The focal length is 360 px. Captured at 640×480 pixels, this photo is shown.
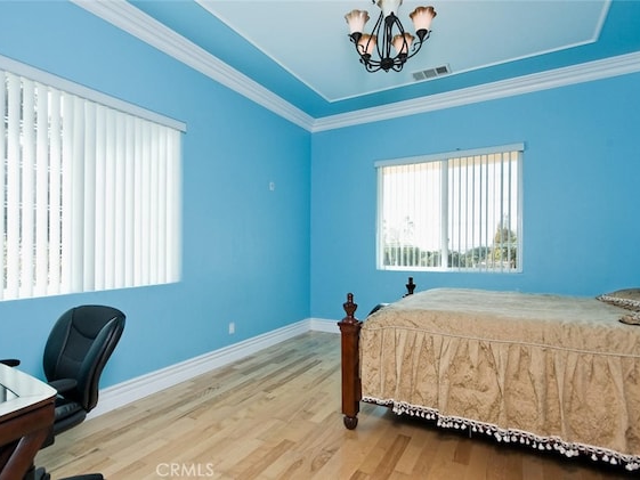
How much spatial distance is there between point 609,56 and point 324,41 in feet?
9.06

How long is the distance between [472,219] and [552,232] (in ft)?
2.57

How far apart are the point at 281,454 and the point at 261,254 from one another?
2.44m

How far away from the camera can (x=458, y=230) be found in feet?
14.4

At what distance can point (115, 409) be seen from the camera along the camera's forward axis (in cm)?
256

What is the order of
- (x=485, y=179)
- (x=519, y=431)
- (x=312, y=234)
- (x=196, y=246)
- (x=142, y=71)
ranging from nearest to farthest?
(x=519, y=431) < (x=142, y=71) < (x=196, y=246) < (x=485, y=179) < (x=312, y=234)

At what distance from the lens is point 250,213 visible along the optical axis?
4.02 meters

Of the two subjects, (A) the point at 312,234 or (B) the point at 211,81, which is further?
(A) the point at 312,234

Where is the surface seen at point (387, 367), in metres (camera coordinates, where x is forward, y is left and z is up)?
(2.36, -0.43, -0.83)

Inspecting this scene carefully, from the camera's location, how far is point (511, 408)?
2050 mm

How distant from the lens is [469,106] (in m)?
4.28

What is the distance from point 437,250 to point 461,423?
102 inches

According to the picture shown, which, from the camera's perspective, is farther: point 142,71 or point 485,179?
point 485,179

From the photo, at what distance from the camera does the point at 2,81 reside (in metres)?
2.05

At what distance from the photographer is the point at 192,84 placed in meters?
3.27

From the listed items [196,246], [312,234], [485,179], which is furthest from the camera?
[312,234]

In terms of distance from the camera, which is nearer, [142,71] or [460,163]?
[142,71]

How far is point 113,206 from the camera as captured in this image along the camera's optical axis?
8.78ft

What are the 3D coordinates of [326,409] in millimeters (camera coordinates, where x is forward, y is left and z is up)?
(2642, -45, -1250)

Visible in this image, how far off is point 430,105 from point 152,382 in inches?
166

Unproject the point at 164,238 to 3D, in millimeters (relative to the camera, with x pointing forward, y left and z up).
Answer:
(3073, 1361, 10)

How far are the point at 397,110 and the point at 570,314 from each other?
3.22m

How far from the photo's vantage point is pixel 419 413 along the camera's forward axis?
2.26 m
